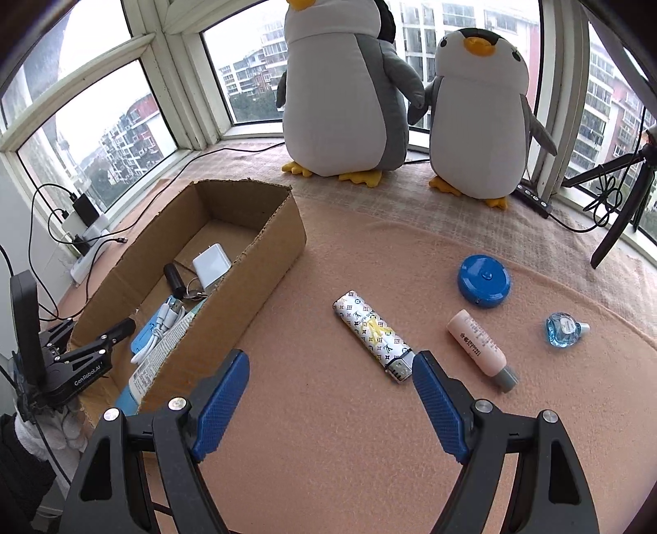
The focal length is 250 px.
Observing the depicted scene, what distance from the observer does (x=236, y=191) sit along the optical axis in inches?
9.63

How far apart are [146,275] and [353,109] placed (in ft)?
1.013

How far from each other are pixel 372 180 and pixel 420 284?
162 millimetres

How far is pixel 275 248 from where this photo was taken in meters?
0.201

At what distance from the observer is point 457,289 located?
0.200 meters

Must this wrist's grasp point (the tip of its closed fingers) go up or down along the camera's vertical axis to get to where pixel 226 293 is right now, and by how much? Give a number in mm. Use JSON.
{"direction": "up", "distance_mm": 31}

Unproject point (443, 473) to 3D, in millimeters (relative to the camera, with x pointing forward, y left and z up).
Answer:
(122, -76, -126)

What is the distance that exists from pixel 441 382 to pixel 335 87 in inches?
11.62

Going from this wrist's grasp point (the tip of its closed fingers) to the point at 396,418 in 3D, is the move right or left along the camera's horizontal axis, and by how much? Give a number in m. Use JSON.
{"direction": "right", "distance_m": 0.044}

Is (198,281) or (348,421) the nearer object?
(348,421)

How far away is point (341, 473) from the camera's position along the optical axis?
135 mm

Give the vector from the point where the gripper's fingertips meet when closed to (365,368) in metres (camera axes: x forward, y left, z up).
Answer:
(0.047, -0.025, -0.024)

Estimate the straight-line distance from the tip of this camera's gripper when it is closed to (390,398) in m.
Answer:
0.067

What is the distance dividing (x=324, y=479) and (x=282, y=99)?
0.448 m

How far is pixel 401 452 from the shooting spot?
0.138m

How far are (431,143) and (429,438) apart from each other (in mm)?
299

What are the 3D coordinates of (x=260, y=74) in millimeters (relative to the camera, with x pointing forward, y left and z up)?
(373, 144, 433)

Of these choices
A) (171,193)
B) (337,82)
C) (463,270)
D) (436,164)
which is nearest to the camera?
(463,270)

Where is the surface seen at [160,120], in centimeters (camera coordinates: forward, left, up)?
(42.3, 42.3, 41.2)

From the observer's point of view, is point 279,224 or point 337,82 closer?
point 279,224

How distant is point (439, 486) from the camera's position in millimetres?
117

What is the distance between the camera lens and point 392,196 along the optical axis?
284mm

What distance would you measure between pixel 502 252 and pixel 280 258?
0.220 meters

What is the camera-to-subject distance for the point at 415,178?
0.993 feet

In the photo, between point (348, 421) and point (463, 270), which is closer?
point (348, 421)

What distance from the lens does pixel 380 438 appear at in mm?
146

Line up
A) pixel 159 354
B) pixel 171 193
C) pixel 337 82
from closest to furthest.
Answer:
pixel 159 354, pixel 337 82, pixel 171 193
